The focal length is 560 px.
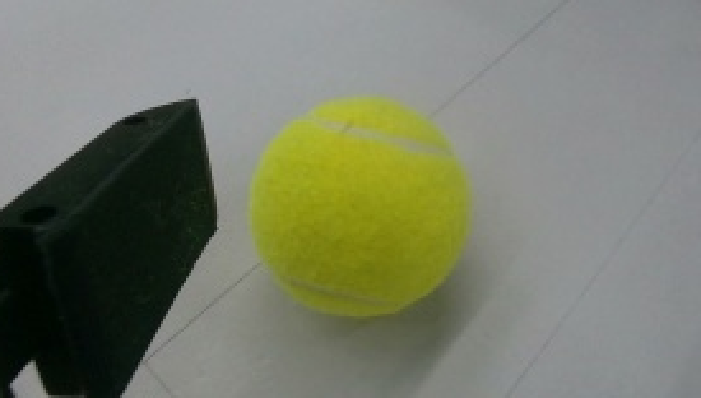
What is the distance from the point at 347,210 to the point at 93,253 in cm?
7.8

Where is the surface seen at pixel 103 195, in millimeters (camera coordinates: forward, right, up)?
(71, -30, 1)

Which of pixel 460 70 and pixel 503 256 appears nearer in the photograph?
pixel 503 256

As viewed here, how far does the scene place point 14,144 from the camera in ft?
0.77

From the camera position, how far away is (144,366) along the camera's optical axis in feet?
0.59

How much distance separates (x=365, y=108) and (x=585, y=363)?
0.353 ft

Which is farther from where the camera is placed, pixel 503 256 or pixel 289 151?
pixel 503 256

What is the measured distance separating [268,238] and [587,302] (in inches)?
4.35

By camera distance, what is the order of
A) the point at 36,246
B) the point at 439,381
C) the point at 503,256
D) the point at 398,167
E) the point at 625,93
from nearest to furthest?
the point at 36,246, the point at 398,167, the point at 439,381, the point at 503,256, the point at 625,93

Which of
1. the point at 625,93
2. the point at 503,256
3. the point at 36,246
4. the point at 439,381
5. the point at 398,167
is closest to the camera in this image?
the point at 36,246

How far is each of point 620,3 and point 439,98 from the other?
0.12m

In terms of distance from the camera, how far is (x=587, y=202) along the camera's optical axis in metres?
0.21

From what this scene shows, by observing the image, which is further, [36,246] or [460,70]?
[460,70]

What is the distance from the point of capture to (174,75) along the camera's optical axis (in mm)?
252

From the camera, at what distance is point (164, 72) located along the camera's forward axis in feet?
0.83

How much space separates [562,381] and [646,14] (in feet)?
0.66

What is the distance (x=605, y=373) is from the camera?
0.559ft

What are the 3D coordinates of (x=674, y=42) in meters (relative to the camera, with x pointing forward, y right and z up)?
(0.255, 0.162, 0.079)

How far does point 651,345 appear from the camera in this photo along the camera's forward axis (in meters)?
0.17

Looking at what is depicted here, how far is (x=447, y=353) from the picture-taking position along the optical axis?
17.8 cm

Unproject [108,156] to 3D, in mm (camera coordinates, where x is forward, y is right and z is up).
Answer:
(78, -32, 6)

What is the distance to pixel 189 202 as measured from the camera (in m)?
0.09

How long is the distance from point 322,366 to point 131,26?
18.8 cm
